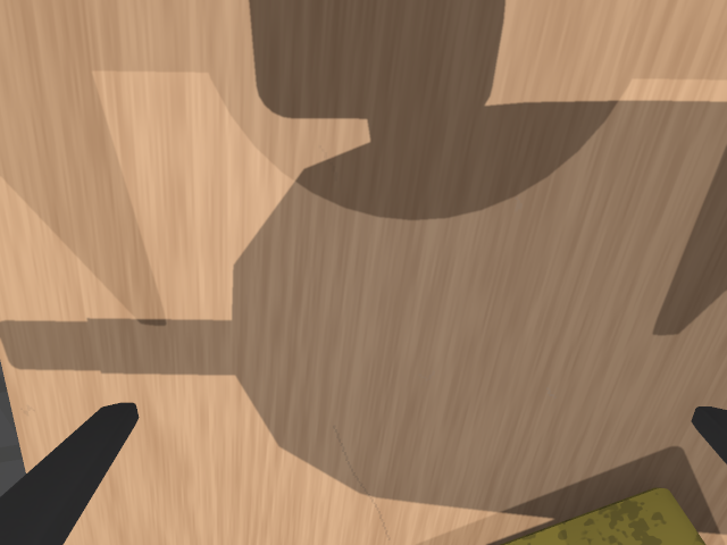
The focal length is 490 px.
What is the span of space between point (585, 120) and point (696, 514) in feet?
0.365

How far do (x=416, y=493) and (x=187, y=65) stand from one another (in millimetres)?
112

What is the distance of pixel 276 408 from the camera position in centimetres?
11.7

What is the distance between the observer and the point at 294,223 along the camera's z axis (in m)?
0.098

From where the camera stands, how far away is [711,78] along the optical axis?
86mm

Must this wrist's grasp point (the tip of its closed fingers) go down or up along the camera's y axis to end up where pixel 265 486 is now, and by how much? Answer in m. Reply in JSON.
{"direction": "down", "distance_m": 0.029}

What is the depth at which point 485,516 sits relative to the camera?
13.1 cm

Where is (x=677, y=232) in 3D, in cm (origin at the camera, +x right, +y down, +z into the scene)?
(6.2, -0.8, 9.8)

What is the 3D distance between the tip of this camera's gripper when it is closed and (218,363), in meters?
0.048

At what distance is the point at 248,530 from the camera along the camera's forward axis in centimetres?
13.5

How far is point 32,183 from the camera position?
0.096 metres

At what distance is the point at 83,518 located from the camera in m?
0.134

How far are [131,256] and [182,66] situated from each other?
4.0cm

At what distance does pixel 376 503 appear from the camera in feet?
0.427

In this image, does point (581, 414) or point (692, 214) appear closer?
point (692, 214)

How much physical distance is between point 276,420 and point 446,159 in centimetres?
7.3

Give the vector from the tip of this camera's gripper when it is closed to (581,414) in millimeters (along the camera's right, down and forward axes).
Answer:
(42, 7, 24)

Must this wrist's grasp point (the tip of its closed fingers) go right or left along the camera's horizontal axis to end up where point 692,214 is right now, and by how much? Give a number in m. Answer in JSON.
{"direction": "right", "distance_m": 0.055}

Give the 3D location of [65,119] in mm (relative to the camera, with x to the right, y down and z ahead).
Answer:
(-55, -28, 91)

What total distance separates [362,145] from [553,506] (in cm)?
10.6

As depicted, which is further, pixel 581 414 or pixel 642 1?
pixel 581 414

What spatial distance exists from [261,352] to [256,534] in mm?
60

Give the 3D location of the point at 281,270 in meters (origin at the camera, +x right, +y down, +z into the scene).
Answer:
(-0.017, 0.000, 0.102)

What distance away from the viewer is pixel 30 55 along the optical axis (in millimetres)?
86
